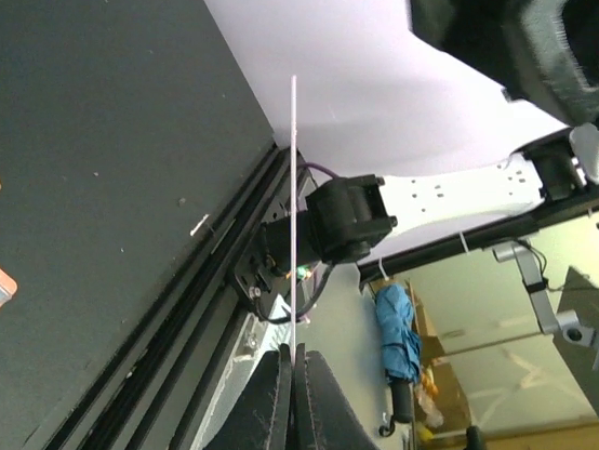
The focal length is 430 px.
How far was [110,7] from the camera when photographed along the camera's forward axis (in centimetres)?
40.3

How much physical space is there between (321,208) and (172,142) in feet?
0.545

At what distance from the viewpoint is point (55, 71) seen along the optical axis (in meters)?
0.312

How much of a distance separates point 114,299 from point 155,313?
41mm

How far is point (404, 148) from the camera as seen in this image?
0.745m

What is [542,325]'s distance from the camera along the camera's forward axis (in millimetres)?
823

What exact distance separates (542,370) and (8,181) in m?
4.231

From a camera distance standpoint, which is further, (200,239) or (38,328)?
(200,239)

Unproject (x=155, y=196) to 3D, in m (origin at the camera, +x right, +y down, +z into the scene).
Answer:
(-0.126, -0.025, 0.369)

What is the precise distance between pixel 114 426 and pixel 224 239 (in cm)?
22.4

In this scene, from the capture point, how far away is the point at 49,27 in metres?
0.320

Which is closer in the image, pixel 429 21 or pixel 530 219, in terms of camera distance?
pixel 429 21

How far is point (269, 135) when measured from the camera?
0.677 m

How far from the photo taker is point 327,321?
0.624 meters

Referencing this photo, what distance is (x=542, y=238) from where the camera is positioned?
87.5 cm

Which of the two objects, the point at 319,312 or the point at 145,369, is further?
the point at 319,312

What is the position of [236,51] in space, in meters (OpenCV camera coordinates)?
(-0.107, -0.292, 0.711)

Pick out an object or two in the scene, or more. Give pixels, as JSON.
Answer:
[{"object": "card", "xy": [293, 211]}]
